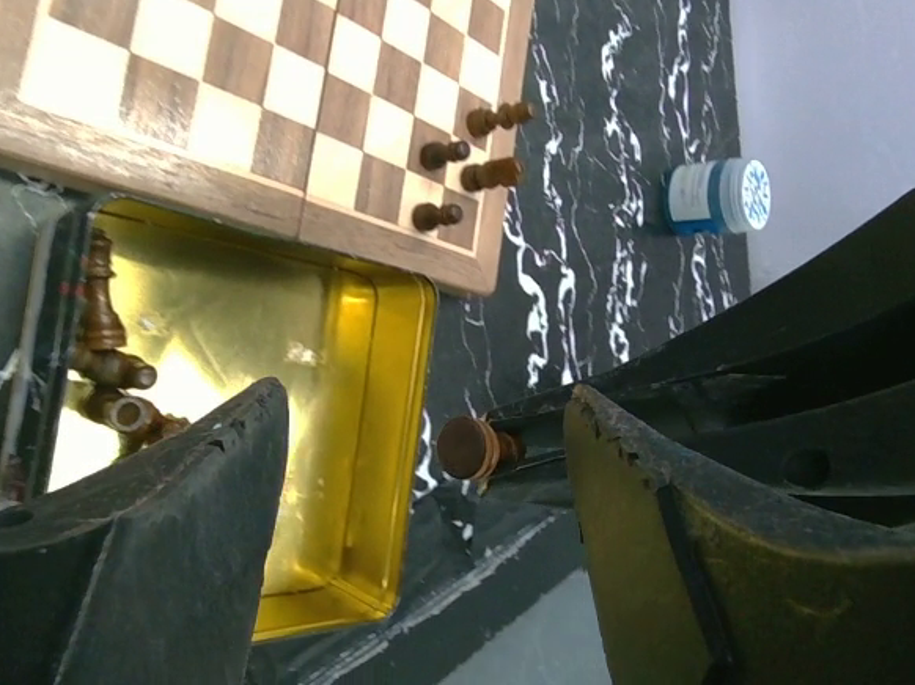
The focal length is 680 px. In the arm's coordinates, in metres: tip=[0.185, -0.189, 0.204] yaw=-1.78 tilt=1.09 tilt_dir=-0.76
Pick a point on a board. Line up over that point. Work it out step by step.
Board: pixel (227, 73)
Going straight down, the gripper lands at: (121, 351)
Error right in the picture ≈ 0.041 m
Error up in the picture ≈ 0.119 m
Picture right, in the arm's axes = (cos(yaw), sin(yaw)) = (cos(-1.78), sin(-1.78)) = (-0.208, -0.978)
Picture up, in the arm's axes = (-sin(yaw), cos(yaw)) = (0.978, -0.208)
Move = error right · picture right + error up · picture up = 0.041 · (-0.208, -0.978) + 0.119 · (0.978, -0.208) = (0.108, -0.065) m
New position = tip + move = (0.185, -0.189) + (0.108, -0.065) = (0.293, -0.254) m
Length of the move = √(0.108² + (-0.065)²) = 0.126 m
Lined up before the move (within 0.02 m)? 0.126 ≥ 0.02, so no
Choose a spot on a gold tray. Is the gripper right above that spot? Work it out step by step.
Gold tray: pixel (244, 308)
Going straight down, the gripper lands at: (121, 351)
Error right in the picture ≈ 0.062 m
Error up in the picture ≈ 0.016 m
Picture right, in the arm's axes = (cos(yaw), sin(yaw)) = (cos(-1.78), sin(-1.78)) = (-0.208, -0.978)
Picture up, in the arm's axes = (-sin(yaw), cos(yaw)) = (0.978, -0.208)
Move = error right · picture right + error up · picture up = 0.062 · (-0.208, -0.978) + 0.016 · (0.978, -0.208) = (0.003, -0.064) m
New position = tip + move = (0.185, -0.189) + (0.003, -0.064) = (0.188, -0.253) m
Length of the move = √(0.003² + (-0.064)²) = 0.064 m
Lined up (within 0.02 m)? 0.064 ≥ 0.02, so no
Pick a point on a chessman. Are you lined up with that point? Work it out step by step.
Chessman: pixel (110, 366)
Going straight down, the gripper lands at: (121, 351)
Error right in the picture ≈ -0.005 m
Error up in the picture ≈ -0.006 m
Picture right, in the arm's axes = (cos(yaw), sin(yaw)) = (cos(-1.78), sin(-1.78)) = (-0.208, -0.978)
Picture up, in the arm's axes = (-sin(yaw), cos(yaw)) = (0.978, -0.208)
Move = error right · picture right + error up · picture up = -0.005 · (-0.208, -0.978) + (-0.006) · (0.978, -0.208) = (-0.005, 0.006) m
New position = tip + move = (0.185, -0.189) + (-0.005, 0.006) = (0.180, -0.183) m
Length of the move = √((-0.005)² + 0.006²) = 0.008 m
Lined up (within 0.02 m)? 0.008 < 0.02, so yes
